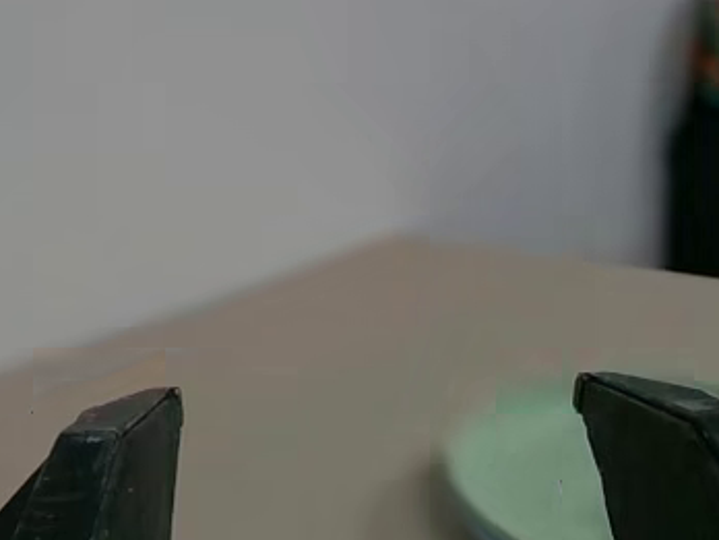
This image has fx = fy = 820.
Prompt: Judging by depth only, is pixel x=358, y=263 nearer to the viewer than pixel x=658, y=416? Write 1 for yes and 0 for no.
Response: 0

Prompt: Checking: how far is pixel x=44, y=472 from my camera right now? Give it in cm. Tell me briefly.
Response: The distance from the camera to pixel x=44, y=472 is 7.2 cm.

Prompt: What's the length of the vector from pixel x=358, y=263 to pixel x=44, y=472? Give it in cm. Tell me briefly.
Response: The segment joining pixel x=358, y=263 and pixel x=44, y=472 has a length of 76.1 cm.

